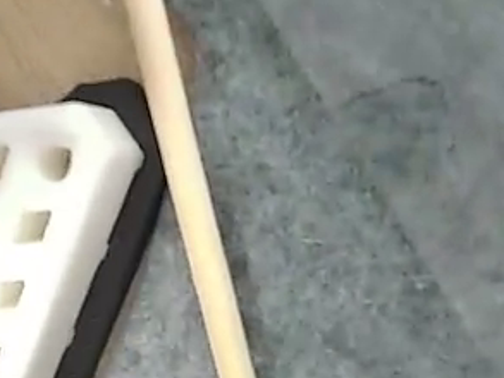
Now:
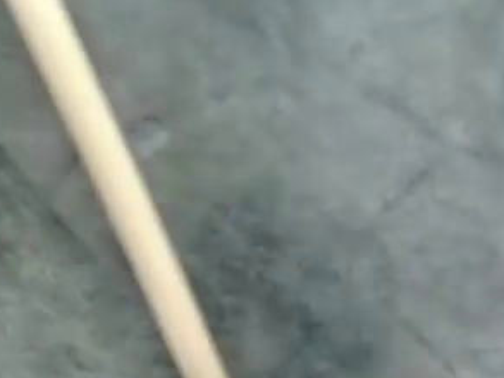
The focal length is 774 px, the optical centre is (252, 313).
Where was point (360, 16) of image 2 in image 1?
out of view
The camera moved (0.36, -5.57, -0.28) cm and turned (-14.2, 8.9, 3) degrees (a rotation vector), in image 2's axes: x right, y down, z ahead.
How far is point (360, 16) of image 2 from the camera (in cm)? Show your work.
Match in image 1: out of view, so can't triangulate
Depth ≈ 9.5 cm
